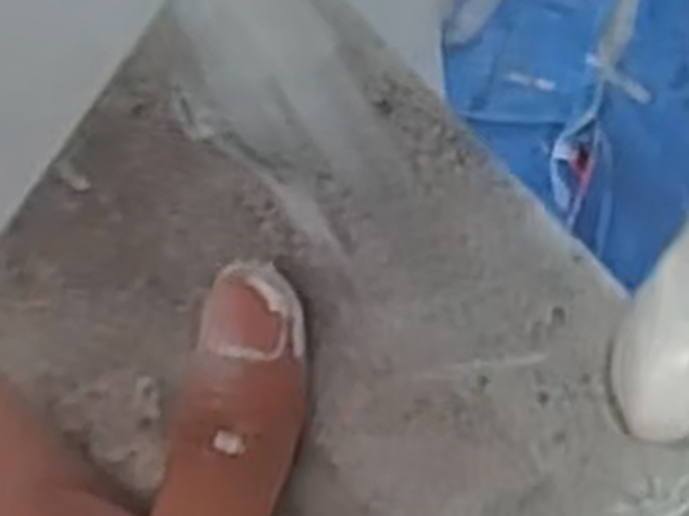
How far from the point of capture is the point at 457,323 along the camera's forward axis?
281 mm

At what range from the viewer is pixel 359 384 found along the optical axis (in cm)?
28.5

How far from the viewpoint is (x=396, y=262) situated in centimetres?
28.5

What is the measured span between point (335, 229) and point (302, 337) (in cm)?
2.2

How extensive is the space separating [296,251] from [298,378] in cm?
2.6

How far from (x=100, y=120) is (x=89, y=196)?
15 millimetres

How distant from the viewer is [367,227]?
0.939ft

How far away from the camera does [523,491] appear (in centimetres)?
27.6

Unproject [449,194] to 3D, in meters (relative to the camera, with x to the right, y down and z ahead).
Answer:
(0.020, -0.012, 0.283)

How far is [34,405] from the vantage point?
29.5 cm

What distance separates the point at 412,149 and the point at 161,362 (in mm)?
65

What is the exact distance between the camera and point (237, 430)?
271mm

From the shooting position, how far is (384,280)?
11.21 inches

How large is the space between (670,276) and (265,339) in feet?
0.247

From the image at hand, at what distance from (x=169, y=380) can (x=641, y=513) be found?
95 mm

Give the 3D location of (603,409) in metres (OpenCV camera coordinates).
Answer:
(0.048, 0.028, 0.273)

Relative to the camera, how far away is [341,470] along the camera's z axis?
0.286 meters

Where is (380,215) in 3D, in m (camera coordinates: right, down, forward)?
(0.007, -0.008, 0.287)
